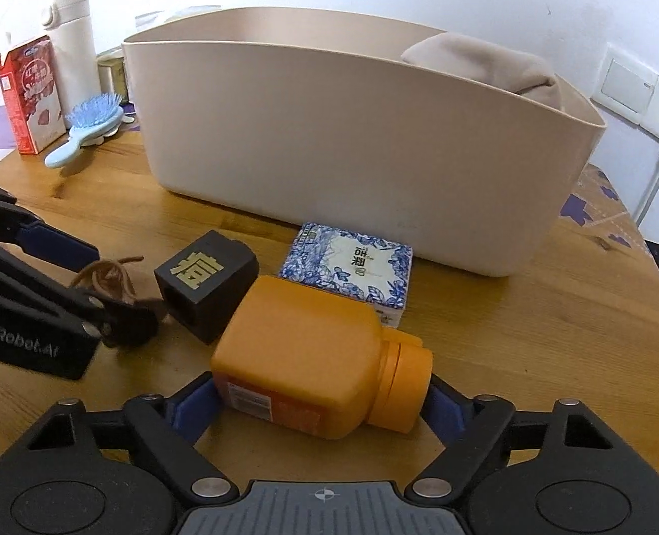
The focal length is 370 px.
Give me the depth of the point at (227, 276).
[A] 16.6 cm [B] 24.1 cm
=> [A] 16.6 cm
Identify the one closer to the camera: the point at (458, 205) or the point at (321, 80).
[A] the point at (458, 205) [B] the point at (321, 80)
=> [B] the point at (321, 80)
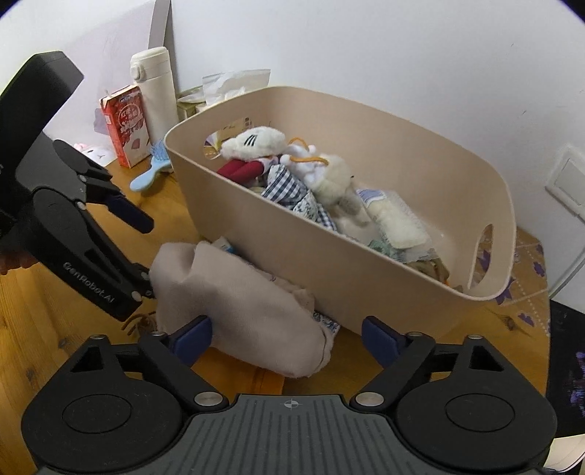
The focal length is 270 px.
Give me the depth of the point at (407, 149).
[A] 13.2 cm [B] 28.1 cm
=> [B] 28.1 cm
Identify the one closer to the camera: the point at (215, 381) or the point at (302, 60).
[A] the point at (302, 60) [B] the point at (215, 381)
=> [B] the point at (215, 381)
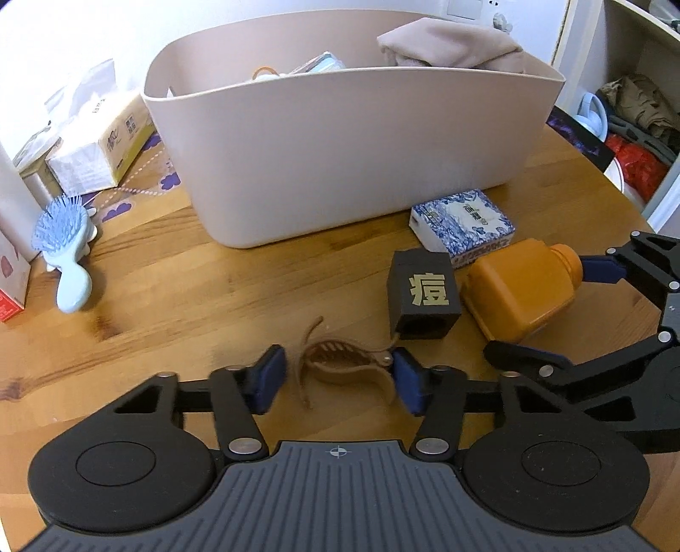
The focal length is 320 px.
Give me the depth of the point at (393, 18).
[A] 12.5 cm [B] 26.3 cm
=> [B] 26.3 cm
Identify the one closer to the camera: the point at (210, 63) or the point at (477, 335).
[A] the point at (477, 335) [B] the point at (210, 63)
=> [A] the point at (477, 335)
